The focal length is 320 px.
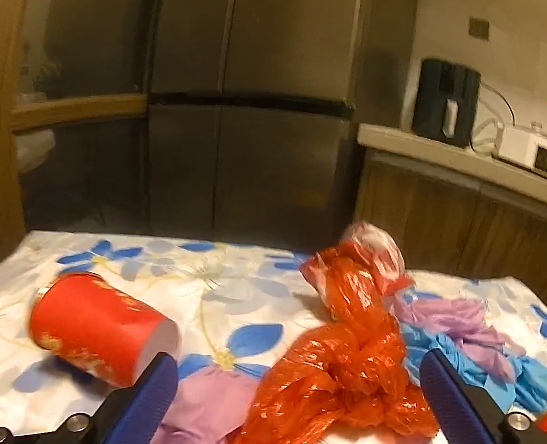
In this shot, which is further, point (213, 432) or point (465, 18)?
point (465, 18)

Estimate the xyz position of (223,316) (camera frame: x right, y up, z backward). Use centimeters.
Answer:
(-4.2, -7.7, -25.8)

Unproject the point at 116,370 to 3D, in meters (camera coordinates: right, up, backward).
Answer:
(-0.088, -0.078, -0.149)

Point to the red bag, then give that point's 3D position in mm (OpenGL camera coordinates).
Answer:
(341, 378), at (35, -81, -152)

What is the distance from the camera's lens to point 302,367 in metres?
0.145

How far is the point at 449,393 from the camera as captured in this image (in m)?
0.075

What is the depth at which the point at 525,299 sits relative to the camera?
361 millimetres

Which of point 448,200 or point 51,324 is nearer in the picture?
point 51,324

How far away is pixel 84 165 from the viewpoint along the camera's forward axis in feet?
3.254

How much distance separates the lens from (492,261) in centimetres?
69.9

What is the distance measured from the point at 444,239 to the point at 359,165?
30.4cm

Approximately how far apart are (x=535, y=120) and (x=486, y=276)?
2.521 ft

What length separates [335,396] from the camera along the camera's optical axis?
0.150 m

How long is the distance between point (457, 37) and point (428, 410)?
140.7 cm

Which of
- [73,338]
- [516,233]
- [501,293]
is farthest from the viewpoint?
[516,233]

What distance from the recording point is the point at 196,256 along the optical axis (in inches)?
14.24

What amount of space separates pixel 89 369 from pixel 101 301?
42 millimetres

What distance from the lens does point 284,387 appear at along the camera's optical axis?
5.35 inches
